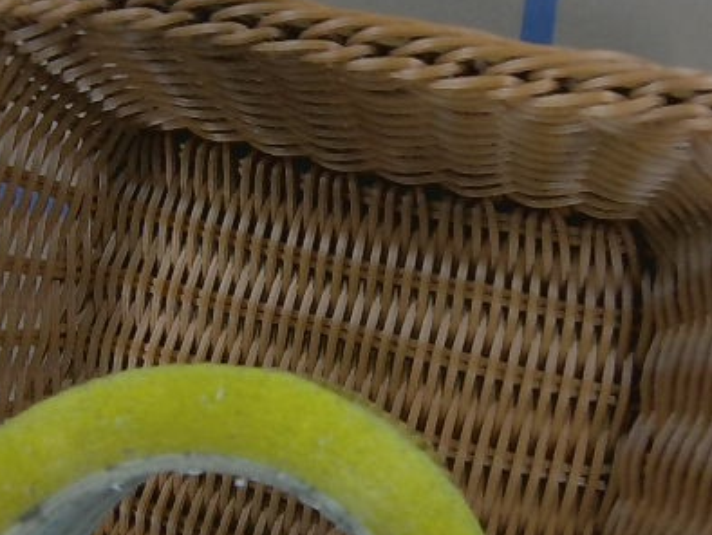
which nearer the spot at column 615, row 212 vs the spot at column 196, row 181 ... The spot at column 615, row 212
depth at the spot at column 591, row 17 ... 25 centimeters
depth at the spot at column 324, row 49 ... 20 centimeters
the spot at column 584, row 485 camera depth ... 24 centimeters
distance from camera to the spot at column 326, row 111 ... 22 centimeters
est. distance the spot at column 196, row 181 to the spot at column 326, row 111 ... 6 centimeters
the spot at column 550, row 358 camera distance ... 24 centimeters
